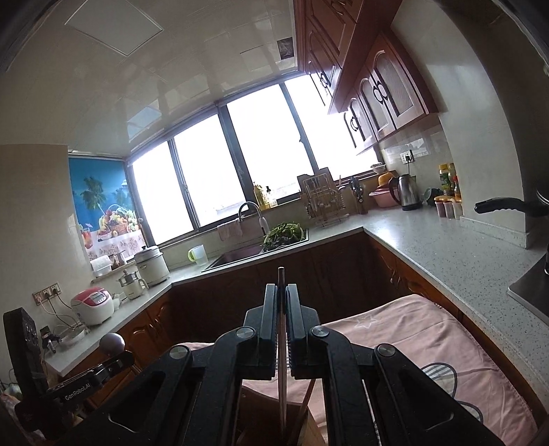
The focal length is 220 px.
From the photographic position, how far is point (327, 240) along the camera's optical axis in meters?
1.266

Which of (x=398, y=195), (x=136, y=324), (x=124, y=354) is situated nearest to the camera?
(x=124, y=354)

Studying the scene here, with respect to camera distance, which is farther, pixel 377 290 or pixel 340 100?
pixel 340 100

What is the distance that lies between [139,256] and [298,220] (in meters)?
1.407

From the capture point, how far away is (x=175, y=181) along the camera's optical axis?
2172mm

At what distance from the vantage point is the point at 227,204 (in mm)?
2136

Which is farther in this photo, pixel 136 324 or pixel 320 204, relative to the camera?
pixel 320 204

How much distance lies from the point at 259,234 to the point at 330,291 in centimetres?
81.9

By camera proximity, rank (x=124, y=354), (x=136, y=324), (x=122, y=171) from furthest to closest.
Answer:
(x=122, y=171) → (x=136, y=324) → (x=124, y=354)

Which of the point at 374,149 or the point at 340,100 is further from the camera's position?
the point at 374,149

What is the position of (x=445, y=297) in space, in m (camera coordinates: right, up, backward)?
(0.433, -0.183, -0.393)

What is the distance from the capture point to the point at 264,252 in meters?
1.506

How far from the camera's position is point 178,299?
4.867 feet

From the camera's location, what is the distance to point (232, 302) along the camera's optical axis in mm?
1418

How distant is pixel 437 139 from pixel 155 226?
2758mm

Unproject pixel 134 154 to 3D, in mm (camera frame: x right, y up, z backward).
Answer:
(-1721, 869, -2146)

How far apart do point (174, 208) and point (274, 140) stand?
1.292 m

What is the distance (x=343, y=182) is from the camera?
5.338ft

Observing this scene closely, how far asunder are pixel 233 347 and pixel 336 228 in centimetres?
141.0

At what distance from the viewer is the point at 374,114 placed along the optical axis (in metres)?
1.073

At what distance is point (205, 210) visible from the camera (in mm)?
2179

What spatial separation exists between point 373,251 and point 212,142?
183.3 cm

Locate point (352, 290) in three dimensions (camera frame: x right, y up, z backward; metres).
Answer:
(0.506, -0.432, -1.278)
